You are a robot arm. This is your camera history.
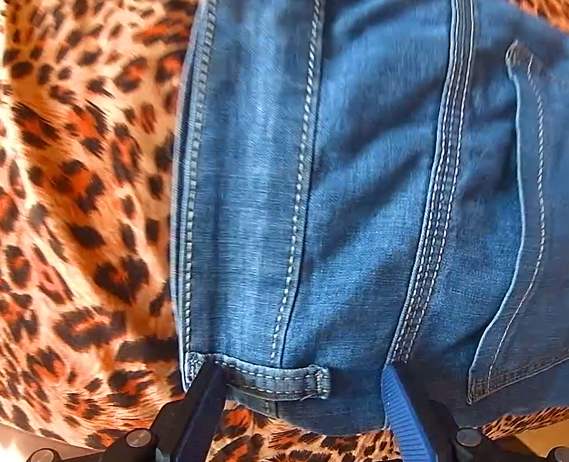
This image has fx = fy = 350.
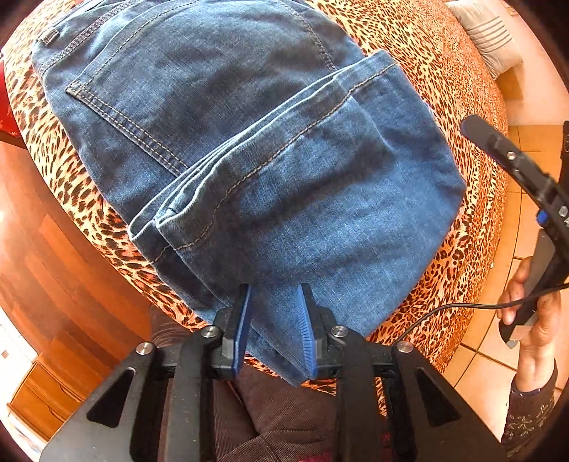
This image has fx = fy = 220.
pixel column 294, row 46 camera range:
134 mm
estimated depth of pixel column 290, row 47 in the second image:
133 mm
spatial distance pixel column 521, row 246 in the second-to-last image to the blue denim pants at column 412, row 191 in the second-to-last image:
58 mm
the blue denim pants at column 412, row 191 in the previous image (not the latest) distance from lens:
116 mm
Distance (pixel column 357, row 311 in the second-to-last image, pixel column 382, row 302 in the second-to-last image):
10 mm
